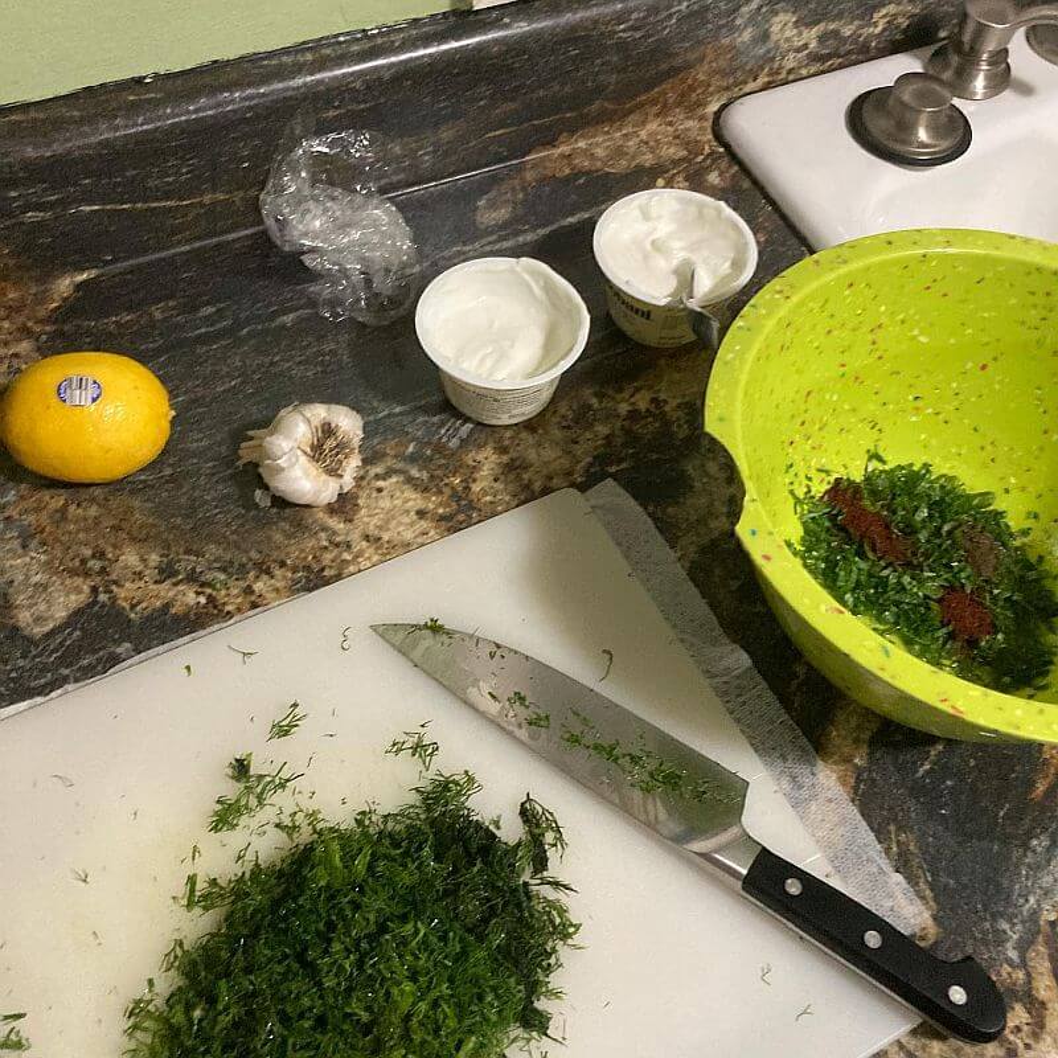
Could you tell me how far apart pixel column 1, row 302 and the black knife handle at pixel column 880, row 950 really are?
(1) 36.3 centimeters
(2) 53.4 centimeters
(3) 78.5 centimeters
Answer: (2)
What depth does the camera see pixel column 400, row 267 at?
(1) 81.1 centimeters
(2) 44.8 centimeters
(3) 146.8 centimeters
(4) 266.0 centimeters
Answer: (1)
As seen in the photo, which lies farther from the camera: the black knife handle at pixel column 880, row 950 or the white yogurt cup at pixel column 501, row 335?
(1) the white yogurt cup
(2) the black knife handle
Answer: (1)
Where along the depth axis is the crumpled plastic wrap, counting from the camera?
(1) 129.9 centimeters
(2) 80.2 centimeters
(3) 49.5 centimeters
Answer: (2)
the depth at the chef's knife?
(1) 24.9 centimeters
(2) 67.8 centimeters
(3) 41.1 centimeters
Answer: (2)
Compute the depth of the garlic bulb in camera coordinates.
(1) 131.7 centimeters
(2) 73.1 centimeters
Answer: (2)
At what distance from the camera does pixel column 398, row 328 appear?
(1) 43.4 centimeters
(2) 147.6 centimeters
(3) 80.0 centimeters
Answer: (3)
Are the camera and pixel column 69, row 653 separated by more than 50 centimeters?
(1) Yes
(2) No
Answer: (1)
